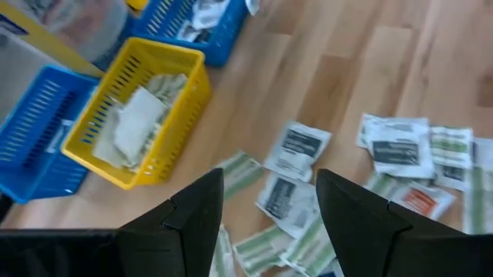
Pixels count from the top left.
How far ahead, along the approach direction, is the green-and-white strip seen at (243, 170) from the gripper fingers? Give it in centimeters. Just the number.
13.3
What's the along-axis gap between the gripper tips and the white square packet seen at (300, 145)? Give it in centimeters. Just the number.
13.5
How much does the wrist need to advance for the fingertips to be even with the blue bin seen at (31, 135)? Give it in centimeters. Just the number.
21.7
What forward distance along the approach axis separates the fingertips from the yellow bin seen at (148, 58)? Give it in centimeters. Just the number.
22.9
gripper has to go right for the green-and-white strip seen at (243, 170)?
no
